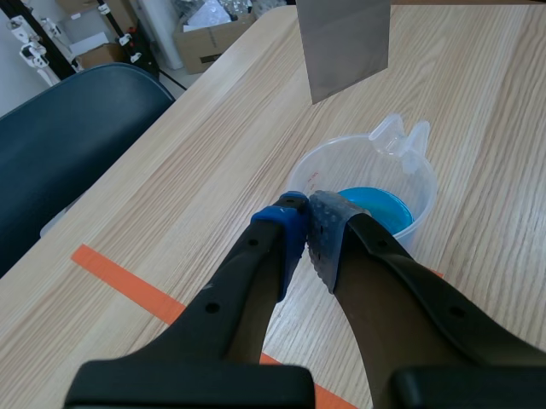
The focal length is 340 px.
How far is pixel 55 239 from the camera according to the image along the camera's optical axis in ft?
1.249

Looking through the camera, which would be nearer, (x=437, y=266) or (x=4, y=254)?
(x=437, y=266)

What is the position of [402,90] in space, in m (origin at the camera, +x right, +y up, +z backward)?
(0.149, 0.142, -0.393)

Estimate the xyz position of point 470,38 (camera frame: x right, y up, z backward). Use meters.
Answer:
(0.247, 0.219, -0.422)

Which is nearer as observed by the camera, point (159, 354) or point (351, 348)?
point (159, 354)

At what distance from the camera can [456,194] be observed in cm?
29.3

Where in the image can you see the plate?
(343, 43)

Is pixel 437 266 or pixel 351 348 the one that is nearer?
pixel 351 348

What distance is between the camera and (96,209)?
15.58 inches

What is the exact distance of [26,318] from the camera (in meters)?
0.323

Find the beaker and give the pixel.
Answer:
(401, 182)

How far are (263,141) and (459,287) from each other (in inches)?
10.04

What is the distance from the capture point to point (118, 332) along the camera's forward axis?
28.8 centimetres

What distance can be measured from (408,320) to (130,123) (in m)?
0.509

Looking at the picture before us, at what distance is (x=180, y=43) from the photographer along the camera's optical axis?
192.1 cm

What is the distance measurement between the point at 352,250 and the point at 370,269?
0.42 inches

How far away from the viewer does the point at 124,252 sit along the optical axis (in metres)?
0.343

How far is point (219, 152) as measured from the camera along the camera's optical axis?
15.94 inches

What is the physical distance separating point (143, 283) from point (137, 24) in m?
2.195
